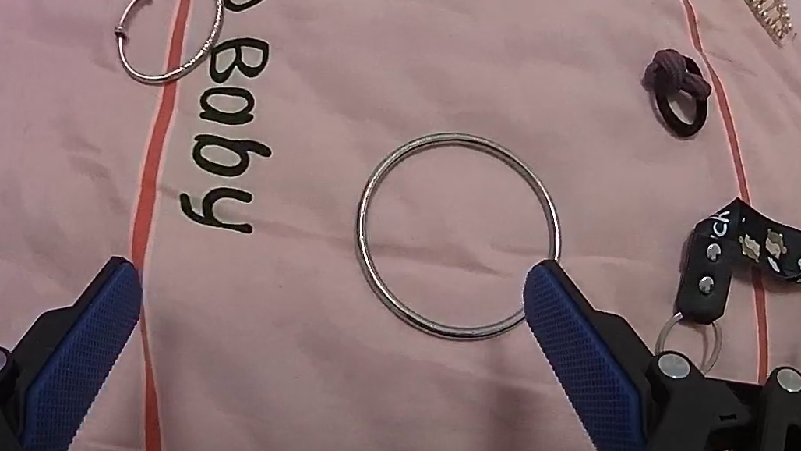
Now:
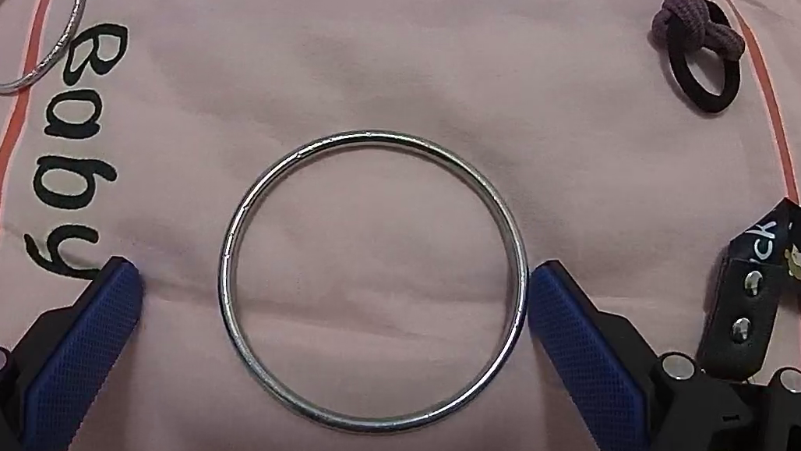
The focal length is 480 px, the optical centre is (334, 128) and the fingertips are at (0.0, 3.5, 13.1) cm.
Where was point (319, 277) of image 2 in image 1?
[426, 230]
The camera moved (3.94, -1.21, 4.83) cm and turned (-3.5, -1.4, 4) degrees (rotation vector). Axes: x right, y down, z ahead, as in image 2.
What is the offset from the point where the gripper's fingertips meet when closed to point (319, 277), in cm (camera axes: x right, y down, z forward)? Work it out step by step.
In image 1: (426, 230)
Lens distortion: small
With the camera's turn undone = (426, 230) rotated by (3.5, 1.4, -4) degrees = (443, 193)
Disparity in x = 443 - 319 = 124 px
Pixels from centre = 443 - 334 = 109 px
Depth = (focal length × move right - pixels from centre × move ahead) / disparity = (480 × 3.94 - 109 × 4.83) / 124 = (1891.2 - 526.47) / 124 = 1364.73 / 124 = 11.0 cm
Right of the camera = (x - centre x) × depth / focal length = (319 - 334) × 11.0 / 480 = -0.3 cm
Down from the camera = (y - centre y) × depth / focal length = (277 - 128) × 11.0 / 480 = 3.4 cm
From the fingertips = (right, down, depth) - fingertips = (-0.3, 3.4, 11.0) - (0.0, 3.5, 13.1) = (-0.3, -0.1, -2.1) cm
Would closing now pinch that exact spot? yes
